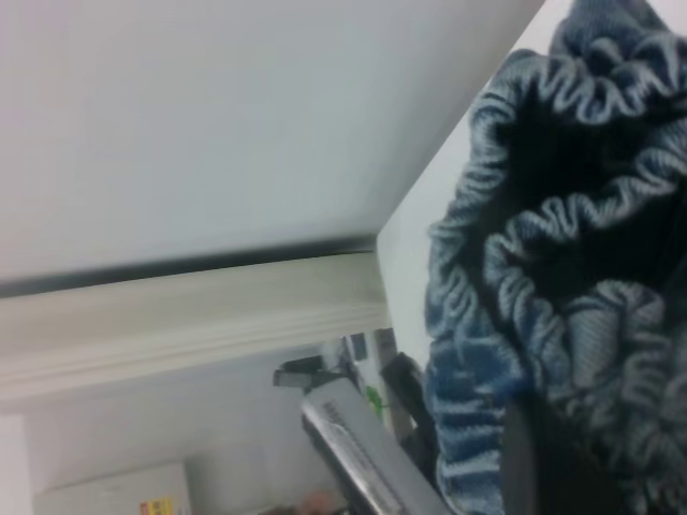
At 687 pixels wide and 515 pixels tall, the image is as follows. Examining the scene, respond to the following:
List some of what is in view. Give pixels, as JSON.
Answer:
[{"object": "waistband", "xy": [558, 269]}]

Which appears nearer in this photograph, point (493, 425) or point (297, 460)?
point (493, 425)

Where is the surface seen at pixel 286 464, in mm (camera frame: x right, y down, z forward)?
(-246, 939, 3071)

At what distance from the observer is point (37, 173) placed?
657 mm

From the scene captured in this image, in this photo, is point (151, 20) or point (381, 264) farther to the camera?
point (381, 264)

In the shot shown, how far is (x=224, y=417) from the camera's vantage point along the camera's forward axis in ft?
10.104

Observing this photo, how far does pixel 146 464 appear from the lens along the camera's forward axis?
2.993 metres

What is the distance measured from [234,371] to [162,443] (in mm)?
452

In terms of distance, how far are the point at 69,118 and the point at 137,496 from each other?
274.0 centimetres

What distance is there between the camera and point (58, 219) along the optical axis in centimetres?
78.4

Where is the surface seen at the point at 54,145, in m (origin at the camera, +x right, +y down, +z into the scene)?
(-0.264, -0.110, 0.612)

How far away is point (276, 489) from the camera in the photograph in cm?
304.5

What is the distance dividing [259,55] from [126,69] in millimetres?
106

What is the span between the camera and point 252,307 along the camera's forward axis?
102.6 cm

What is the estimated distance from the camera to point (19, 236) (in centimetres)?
81.1

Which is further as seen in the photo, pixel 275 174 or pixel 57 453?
pixel 57 453

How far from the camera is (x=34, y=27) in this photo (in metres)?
0.456

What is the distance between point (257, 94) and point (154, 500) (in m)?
2.770
